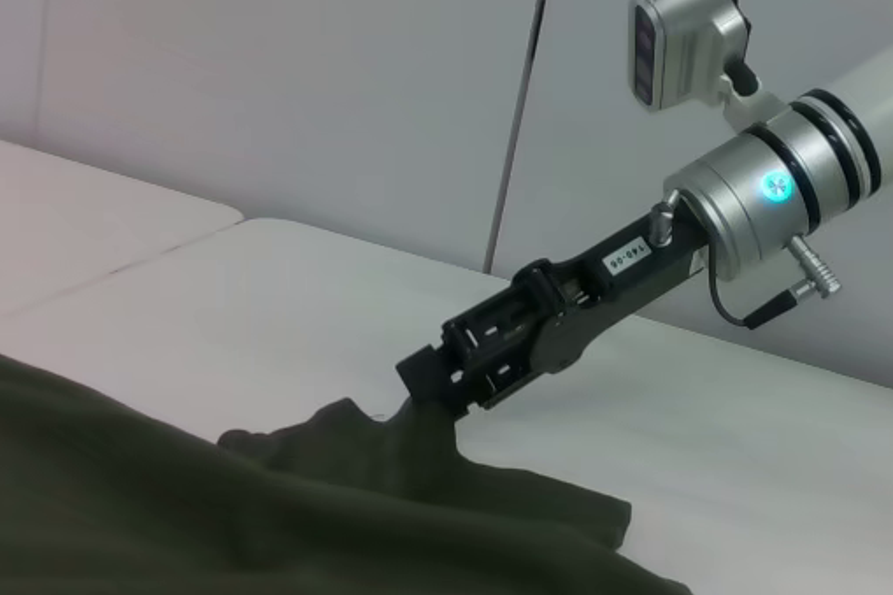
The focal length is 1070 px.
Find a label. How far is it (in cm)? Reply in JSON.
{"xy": [632, 250], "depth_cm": 50.3}
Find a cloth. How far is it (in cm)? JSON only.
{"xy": [339, 530], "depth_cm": 39.5}
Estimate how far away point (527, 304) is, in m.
0.504
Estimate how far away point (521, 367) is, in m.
0.514
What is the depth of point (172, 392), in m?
0.516
